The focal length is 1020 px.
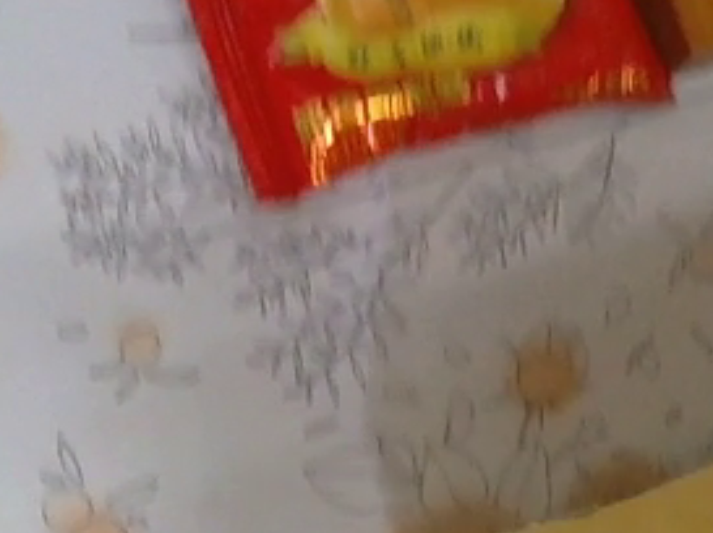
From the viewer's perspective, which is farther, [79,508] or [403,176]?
[403,176]

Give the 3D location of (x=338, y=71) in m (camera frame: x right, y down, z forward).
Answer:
(-0.004, -0.042, 0.220)

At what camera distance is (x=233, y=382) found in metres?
0.221

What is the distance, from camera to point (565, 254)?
23.5 cm

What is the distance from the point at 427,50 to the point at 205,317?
0.247 ft

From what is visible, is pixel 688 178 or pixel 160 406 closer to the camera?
pixel 160 406

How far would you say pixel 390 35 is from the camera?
223 millimetres

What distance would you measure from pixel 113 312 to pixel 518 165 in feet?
0.320

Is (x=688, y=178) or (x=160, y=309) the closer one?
(x=160, y=309)

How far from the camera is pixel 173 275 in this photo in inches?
8.76

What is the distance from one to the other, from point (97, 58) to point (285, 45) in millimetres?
43

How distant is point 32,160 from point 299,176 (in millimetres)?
58

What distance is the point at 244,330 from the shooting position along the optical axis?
0.730ft

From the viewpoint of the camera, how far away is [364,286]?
8.96 inches

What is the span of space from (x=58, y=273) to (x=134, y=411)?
0.111 feet

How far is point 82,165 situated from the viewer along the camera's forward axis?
22.3 centimetres

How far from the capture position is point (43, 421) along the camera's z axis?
0.214 m

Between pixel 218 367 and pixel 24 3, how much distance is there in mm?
91

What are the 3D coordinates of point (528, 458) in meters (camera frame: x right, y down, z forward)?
(0.039, 0.043, 0.227)

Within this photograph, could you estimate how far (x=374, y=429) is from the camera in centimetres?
22.3

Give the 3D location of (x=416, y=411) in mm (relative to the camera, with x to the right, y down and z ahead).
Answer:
(13, 32, 225)
